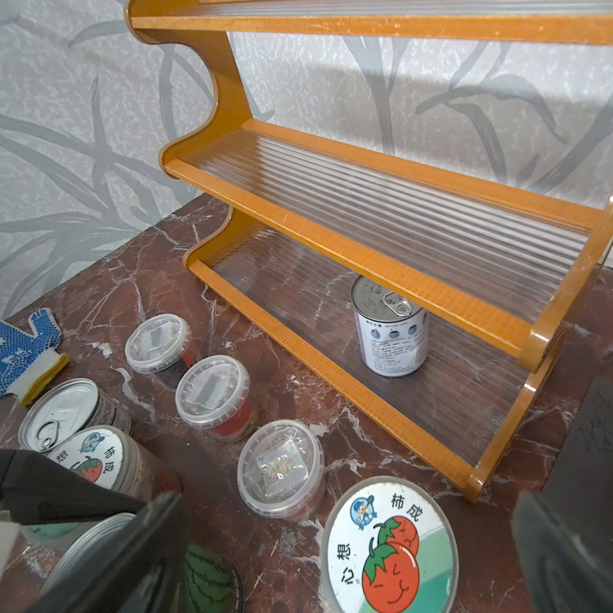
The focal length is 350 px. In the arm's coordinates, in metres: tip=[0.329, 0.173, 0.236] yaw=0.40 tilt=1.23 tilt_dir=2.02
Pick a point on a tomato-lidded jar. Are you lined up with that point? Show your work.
Tomato-lidded jar: pixel (392, 549)
Where the gripper would land if lowered straight down: (390, 588)
Error right in the picture ≈ 0.002 m
Error up in the picture ≈ 0.018 m
Picture right, in the arm's axes = (cos(yaw), sin(yaw)) = (cos(0.40), sin(0.40)) = (0.921, 0.389)
Picture up, in the arm's axes = (-sin(yaw), cos(yaw)) = (-0.389, 0.921)
Move = error right × picture right + error up × picture up = 0.002 × (0.921, 0.389) + 0.018 × (-0.389, 0.921) = (-0.005, 0.017) m
Target = tip + move = (0.329, 0.173) + (-0.005, 0.017) = (0.324, 0.190) m
Length of the move = √((-0.005)² + 0.017²) = 0.018 m
Lined up (within 0.02 m)? 0.018 < 0.02, so yes
